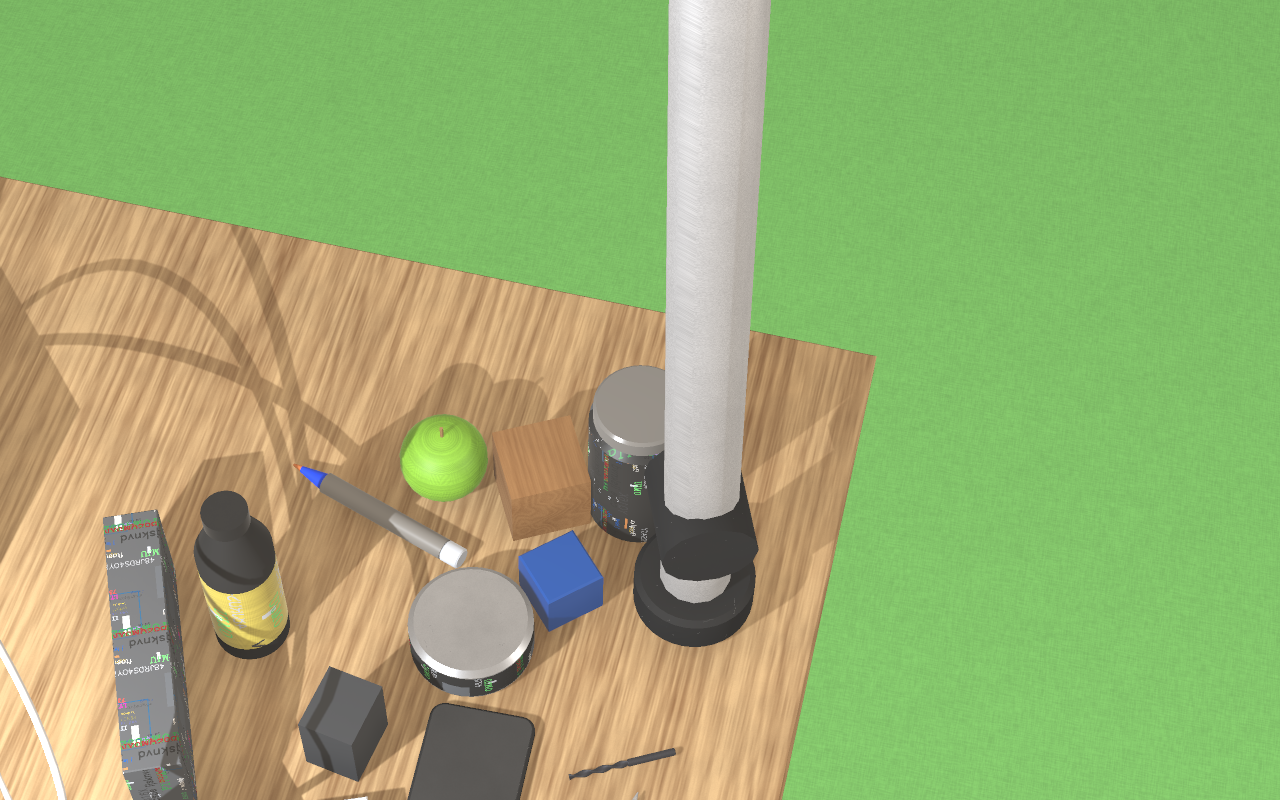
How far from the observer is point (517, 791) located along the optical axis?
1493 mm

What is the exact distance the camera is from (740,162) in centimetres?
115.6

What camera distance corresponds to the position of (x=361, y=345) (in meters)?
1.695

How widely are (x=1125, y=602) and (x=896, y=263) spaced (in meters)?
0.494

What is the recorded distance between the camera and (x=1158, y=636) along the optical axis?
2.394 m

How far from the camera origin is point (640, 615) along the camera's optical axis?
156.7 centimetres

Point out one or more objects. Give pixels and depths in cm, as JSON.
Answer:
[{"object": "marker", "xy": [386, 516], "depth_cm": 159.7}]

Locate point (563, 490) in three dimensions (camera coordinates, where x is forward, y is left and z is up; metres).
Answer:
(1.568, 0.053, -0.062)

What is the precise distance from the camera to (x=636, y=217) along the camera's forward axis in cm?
268.4

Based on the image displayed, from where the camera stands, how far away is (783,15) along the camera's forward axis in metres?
2.868

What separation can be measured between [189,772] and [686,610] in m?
0.344

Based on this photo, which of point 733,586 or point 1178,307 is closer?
point 733,586

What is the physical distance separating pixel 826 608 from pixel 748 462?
0.784 meters

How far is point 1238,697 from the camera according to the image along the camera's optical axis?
2.358 m

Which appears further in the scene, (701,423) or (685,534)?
(685,534)

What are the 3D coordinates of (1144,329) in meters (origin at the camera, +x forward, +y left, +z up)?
(2.613, -0.579, 0.081)

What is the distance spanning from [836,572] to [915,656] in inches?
4.95

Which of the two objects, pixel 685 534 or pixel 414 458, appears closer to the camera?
pixel 685 534
